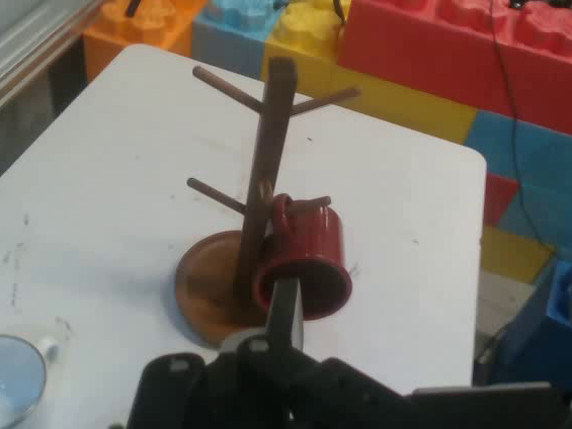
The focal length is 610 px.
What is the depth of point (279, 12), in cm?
129.9
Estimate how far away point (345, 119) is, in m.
0.946
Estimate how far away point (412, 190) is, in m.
0.867
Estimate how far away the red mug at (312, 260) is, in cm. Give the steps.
Physical size ~ 8.2 cm
Endpoints: (264, 249), (344, 268)
Size in the image = sqrt((344 - 264)**2 + (268 - 249)**2) = 82 px
Distance = focal length * physical size / size in the image = 610 * 8.2 / 82 = 61.0 cm
